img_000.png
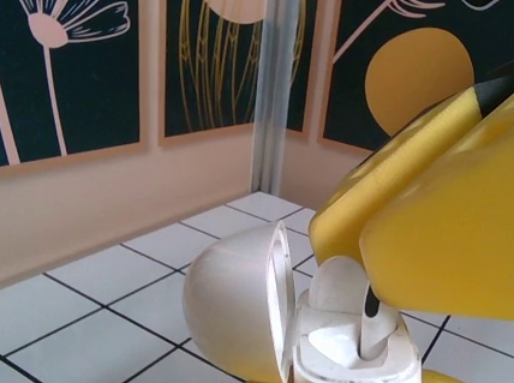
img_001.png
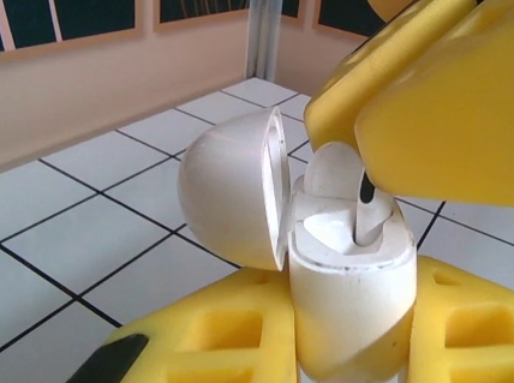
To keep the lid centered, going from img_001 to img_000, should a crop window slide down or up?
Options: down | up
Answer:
down
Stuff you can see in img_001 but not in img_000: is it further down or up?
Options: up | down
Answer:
down
